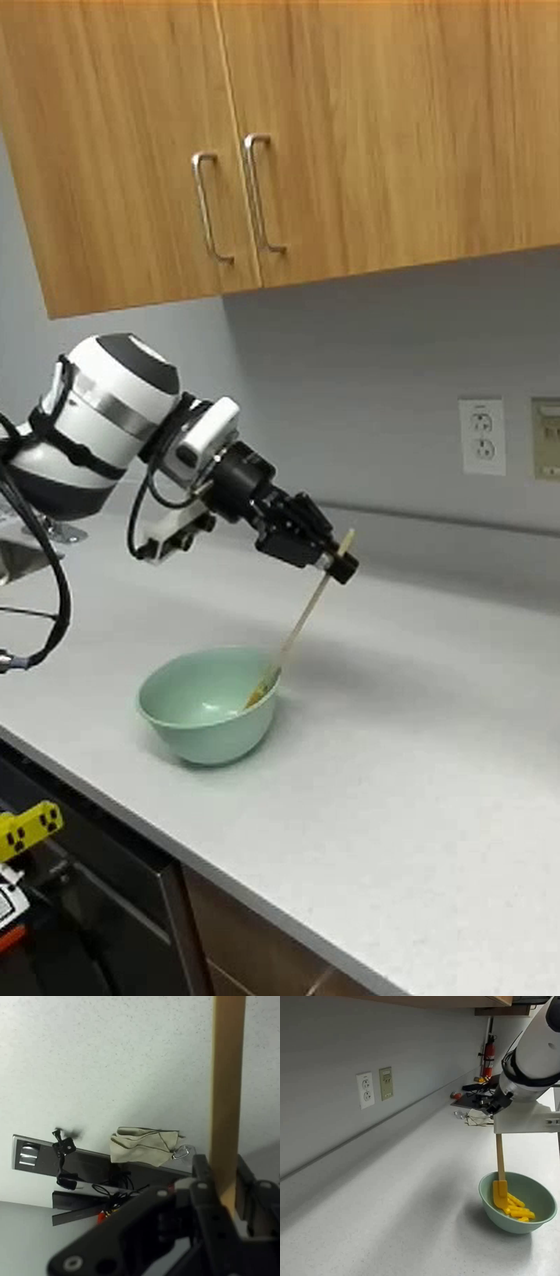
farther from camera (point (40, 1222) vs the stick @ (227, 1085)): Point (40, 1222)
point (117, 1171) distance to camera: 0.910 m
farthest of point (82, 1009) and point (65, 1204): Point (65, 1204)
distance from camera to point (34, 1145): 0.737 m
estimated depth of point (258, 1229): 0.114 m
